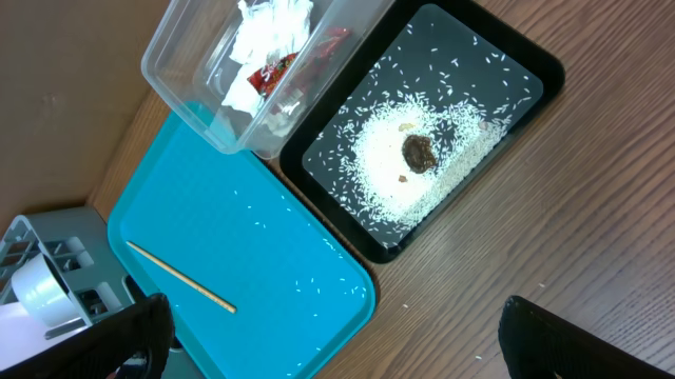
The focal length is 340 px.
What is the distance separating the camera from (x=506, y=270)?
36.6cm

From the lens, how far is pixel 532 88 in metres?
0.350

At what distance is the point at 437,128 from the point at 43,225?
1.981ft

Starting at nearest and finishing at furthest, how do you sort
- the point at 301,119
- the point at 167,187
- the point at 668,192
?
the point at 668,192 → the point at 301,119 → the point at 167,187

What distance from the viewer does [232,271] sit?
1.634 feet

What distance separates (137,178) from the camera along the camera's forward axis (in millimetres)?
556

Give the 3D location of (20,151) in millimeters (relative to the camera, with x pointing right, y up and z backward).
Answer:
(-436, 51, -471)

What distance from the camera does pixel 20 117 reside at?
1.449 ft

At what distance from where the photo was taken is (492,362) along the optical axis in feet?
1.231

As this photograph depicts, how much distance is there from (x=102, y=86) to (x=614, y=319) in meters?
0.692

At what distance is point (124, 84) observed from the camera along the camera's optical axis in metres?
0.520

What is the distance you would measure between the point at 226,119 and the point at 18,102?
0.826ft

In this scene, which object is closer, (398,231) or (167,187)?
(398,231)

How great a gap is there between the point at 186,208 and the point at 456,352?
423 millimetres

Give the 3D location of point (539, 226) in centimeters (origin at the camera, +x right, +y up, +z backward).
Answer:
(21.3, -4.0, -35.3)

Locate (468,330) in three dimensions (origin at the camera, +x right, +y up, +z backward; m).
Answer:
(0.151, -0.160, -0.383)

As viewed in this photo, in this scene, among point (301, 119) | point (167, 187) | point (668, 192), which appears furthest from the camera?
point (167, 187)

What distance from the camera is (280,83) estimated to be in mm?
341

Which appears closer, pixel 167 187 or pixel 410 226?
pixel 410 226

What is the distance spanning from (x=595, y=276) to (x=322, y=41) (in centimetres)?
36.1

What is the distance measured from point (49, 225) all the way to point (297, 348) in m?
0.440

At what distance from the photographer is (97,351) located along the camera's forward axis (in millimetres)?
66

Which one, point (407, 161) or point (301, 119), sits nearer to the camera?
point (407, 161)
